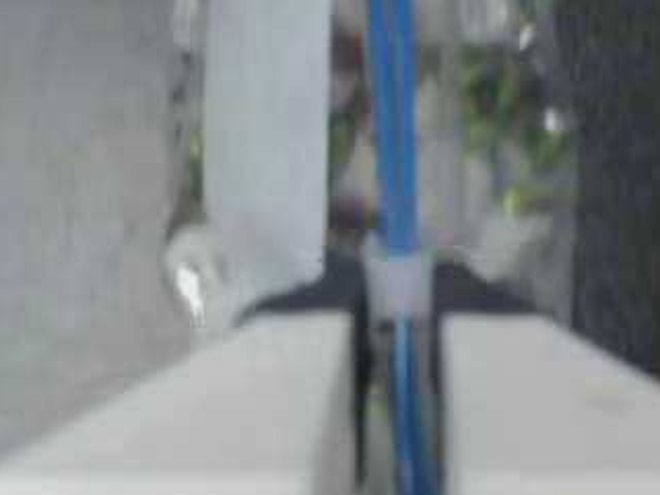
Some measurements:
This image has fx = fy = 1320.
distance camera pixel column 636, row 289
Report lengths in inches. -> 11.8 inches
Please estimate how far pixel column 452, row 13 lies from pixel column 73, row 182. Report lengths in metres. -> 0.095 metres
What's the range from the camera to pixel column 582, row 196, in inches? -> 11.9 inches
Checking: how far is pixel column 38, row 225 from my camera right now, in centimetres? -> 29.9 centimetres
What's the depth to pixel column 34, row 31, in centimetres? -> 30.6 centimetres
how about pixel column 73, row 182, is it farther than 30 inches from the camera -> No
